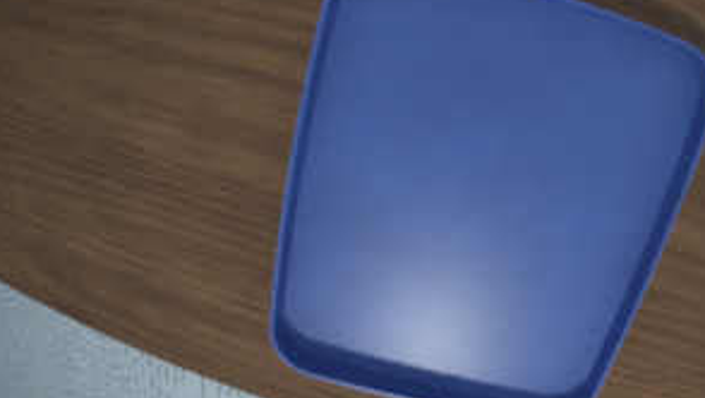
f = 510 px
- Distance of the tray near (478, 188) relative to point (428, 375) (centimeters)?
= 15.4
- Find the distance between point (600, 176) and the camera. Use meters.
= 0.303
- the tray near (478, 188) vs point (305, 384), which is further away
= point (305, 384)
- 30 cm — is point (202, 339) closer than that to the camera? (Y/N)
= N
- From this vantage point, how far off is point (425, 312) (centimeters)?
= 35.9
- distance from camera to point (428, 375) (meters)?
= 0.375
